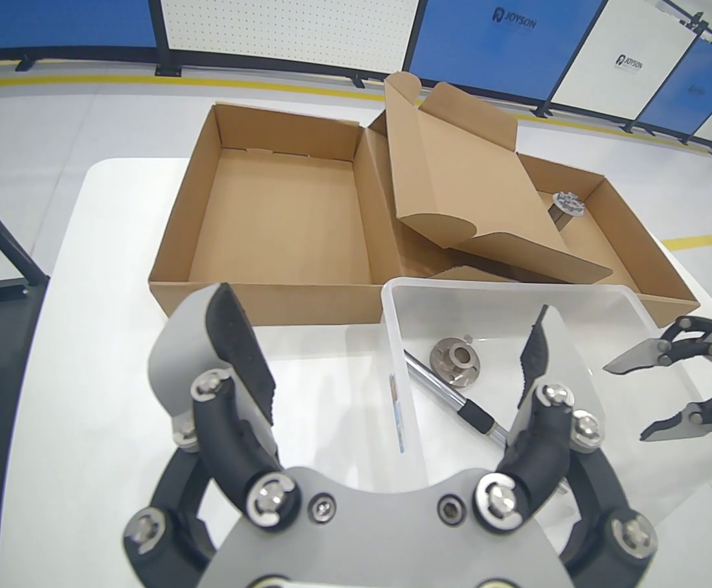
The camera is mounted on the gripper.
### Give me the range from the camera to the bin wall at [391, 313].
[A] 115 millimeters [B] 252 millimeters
[B] 252 millimeters

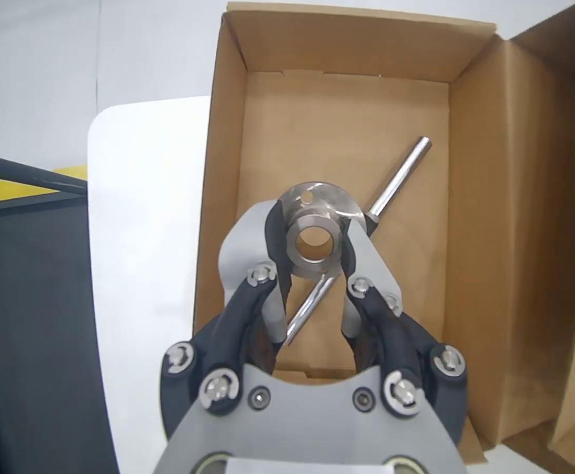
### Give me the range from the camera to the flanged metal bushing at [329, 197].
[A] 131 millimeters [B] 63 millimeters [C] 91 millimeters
[A] 131 millimeters

